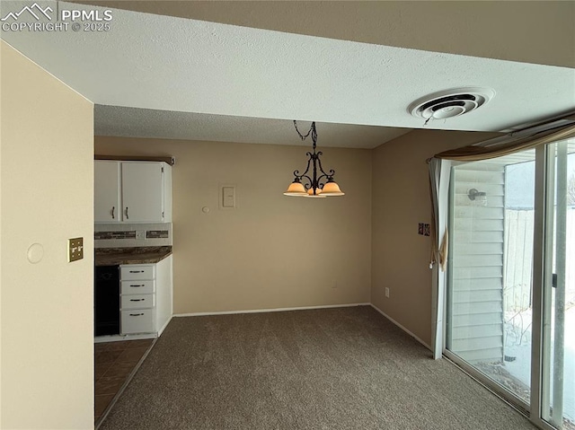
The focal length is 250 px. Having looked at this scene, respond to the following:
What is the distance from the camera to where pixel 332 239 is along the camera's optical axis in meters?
4.10

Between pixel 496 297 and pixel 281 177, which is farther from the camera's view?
pixel 281 177

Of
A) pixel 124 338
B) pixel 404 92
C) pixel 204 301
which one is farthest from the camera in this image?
pixel 204 301

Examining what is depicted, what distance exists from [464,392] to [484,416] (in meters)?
0.24

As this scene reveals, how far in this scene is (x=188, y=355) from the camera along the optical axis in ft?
8.83

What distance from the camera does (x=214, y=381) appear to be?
2271 mm

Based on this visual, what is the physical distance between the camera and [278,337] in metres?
3.11

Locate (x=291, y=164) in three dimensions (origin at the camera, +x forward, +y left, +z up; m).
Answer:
(3.95, -0.06, 0.79)

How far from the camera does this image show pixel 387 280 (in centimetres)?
370

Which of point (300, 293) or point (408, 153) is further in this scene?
point (300, 293)

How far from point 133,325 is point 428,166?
3957mm

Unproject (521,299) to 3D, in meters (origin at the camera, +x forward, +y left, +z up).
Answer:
(2.09, -1.95, -0.70)

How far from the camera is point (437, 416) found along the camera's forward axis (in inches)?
75.0

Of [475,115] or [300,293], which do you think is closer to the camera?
[475,115]

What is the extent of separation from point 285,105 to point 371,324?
10.4 ft

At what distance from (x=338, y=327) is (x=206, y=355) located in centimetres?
171

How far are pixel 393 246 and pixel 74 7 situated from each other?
3.69 meters

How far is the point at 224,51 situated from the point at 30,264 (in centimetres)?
117

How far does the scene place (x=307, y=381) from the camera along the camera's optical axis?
2.29 m

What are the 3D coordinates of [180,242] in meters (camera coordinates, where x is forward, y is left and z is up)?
(3.72, 1.60, -0.41)

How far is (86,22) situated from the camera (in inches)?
32.1

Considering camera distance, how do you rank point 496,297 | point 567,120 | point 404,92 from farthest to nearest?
point 496,297 → point 567,120 → point 404,92

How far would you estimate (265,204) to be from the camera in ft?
12.8
